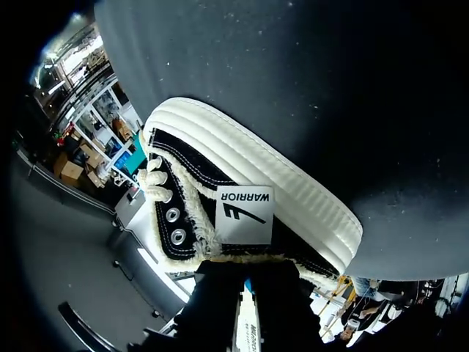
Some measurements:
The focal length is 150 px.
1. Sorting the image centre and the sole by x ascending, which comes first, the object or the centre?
the centre
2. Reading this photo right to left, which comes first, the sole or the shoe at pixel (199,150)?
the sole
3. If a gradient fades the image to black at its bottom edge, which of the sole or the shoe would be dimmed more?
the sole
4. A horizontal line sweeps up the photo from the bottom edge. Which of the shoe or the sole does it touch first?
the sole
